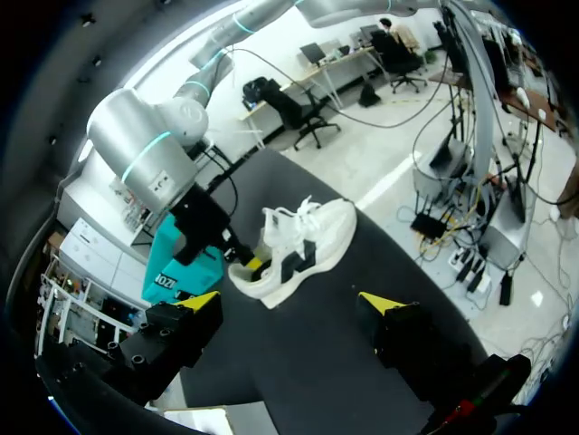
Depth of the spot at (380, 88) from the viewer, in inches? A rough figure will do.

96

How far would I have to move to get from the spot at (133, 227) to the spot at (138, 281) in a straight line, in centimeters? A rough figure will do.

109

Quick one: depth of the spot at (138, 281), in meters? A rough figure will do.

2.35

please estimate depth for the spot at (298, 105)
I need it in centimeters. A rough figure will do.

192

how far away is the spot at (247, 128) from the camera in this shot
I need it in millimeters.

2892

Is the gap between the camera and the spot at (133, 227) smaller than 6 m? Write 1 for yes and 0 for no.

1

